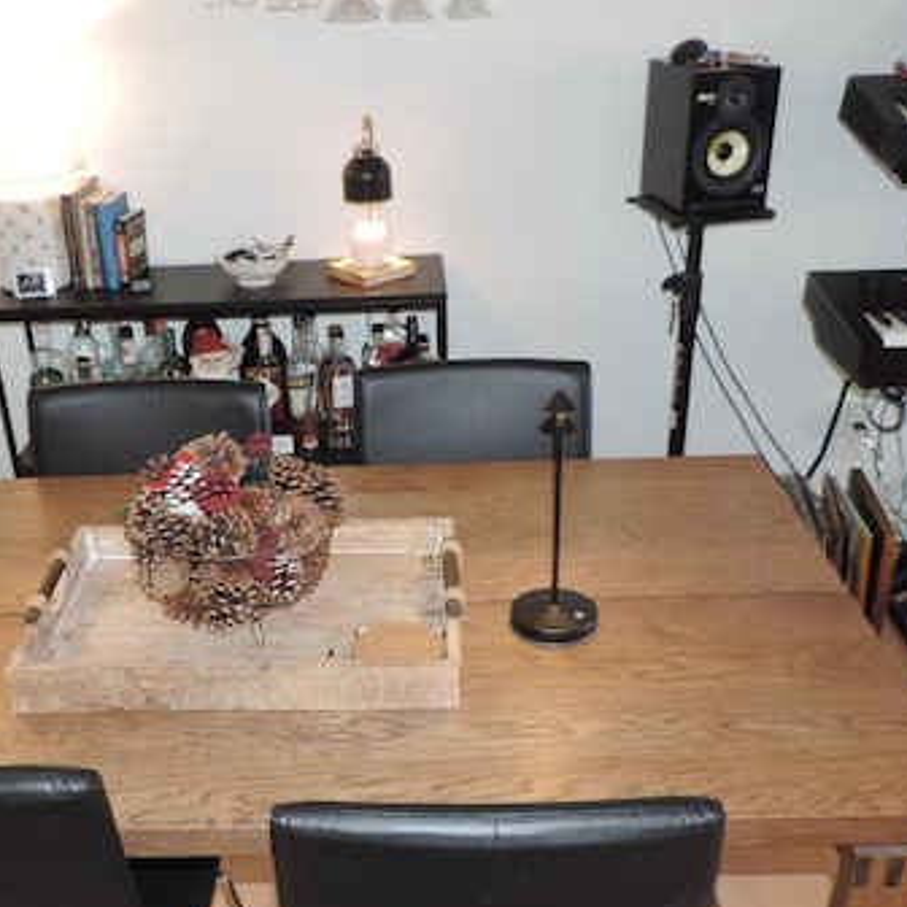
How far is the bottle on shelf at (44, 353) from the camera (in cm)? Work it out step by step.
Edges: (39, 328), (48, 387)
True size ≈ 15.3 cm
Size in the image = √((48 − 39)² + (387 − 328)²) = 60 px
Focal length ≈ 1260 px
Distance = focal length × true size ÷ size in the image = 1260 × 15.3 ÷ 60 = 321.3 cm
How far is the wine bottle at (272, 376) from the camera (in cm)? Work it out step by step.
Edges: (268, 319), (275, 438)
True size ≈ 30.3 cm
Size in the image = √((275 − 268)² + (438 − 319)²) = 119 px
Distance = focal length × true size ÷ size in the image = 1260 × 30.3 ÷ 119 = 320.8 cm
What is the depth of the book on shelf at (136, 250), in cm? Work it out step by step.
Edges: (129, 209), (137, 293)
True size ≈ 20.8 cm
Size in the image = √((137 − 129)² + (293 − 209)²) = 84 px
Distance = focal length × true size ÷ size in the image = 1260 × 20.8 ÷ 84 = 312.0 cm
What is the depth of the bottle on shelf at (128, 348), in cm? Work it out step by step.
Edges: (124, 324), (130, 379)
True size ≈ 14.3 cm
Size in the image = √((130 − 124)² + (379 − 324)²) = 55 px
Distance = focal length × true size ÷ size in the image = 1260 × 14.3 ÷ 55 = 327.6 cm
